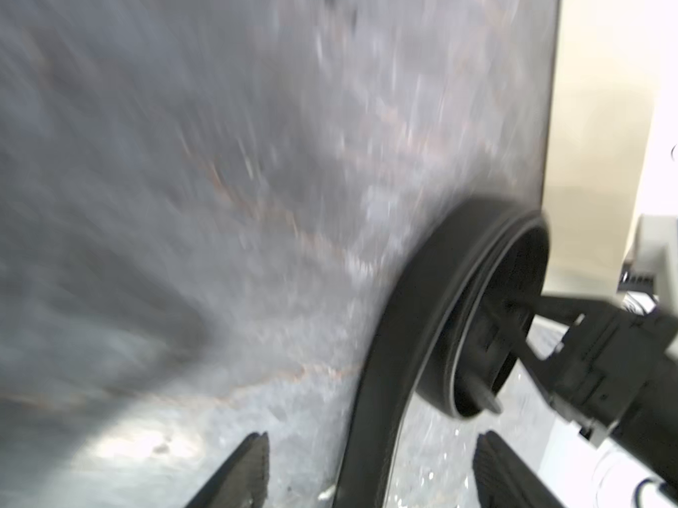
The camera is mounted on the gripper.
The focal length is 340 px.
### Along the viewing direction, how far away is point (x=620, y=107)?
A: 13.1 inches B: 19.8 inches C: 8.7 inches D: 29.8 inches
C: 8.7 inches

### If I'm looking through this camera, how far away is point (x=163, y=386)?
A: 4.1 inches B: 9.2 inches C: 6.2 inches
A: 4.1 inches

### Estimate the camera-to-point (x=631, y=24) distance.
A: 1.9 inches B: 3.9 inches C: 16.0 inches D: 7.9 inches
D: 7.9 inches

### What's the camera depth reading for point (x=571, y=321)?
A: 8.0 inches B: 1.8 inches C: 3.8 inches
A: 8.0 inches

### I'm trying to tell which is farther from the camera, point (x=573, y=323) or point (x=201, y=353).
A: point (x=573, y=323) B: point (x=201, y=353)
A: point (x=573, y=323)

